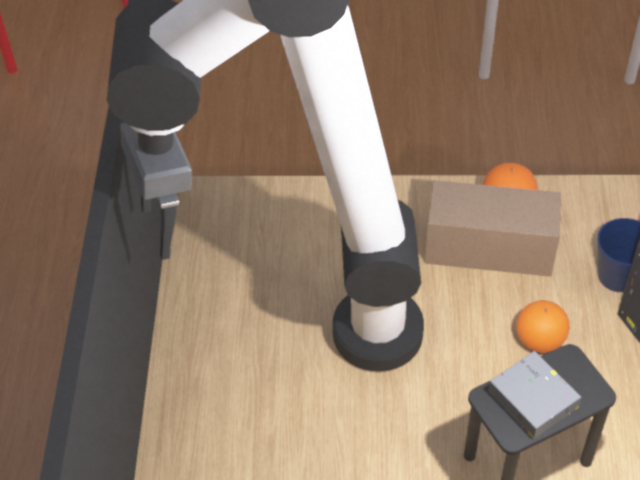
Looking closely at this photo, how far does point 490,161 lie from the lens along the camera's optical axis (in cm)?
291.8

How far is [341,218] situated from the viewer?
1.434m

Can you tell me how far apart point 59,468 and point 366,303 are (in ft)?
1.653

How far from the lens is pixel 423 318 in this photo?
1646mm

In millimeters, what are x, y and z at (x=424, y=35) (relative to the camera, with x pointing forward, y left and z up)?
(3218, -286, 560)

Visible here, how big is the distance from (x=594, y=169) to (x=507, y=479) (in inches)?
62.96

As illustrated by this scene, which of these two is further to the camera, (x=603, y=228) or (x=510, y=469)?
(x=603, y=228)

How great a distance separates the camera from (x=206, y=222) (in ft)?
5.927

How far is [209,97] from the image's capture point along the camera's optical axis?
3.084 meters

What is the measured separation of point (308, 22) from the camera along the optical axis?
115.1cm

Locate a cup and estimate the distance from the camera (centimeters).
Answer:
[620, 248], 172.4 centimeters

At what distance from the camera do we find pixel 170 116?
1.254 meters

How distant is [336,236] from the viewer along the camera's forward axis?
1.783 m

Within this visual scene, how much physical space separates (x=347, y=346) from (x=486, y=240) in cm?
25.7

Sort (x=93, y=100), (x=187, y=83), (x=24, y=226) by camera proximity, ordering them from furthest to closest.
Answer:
1. (x=93, y=100)
2. (x=24, y=226)
3. (x=187, y=83)

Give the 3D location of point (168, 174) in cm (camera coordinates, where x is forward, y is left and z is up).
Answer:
(133.3, 17.2, 7.4)

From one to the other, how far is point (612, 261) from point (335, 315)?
39.4cm

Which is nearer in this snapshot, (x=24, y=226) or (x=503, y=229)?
(x=503, y=229)
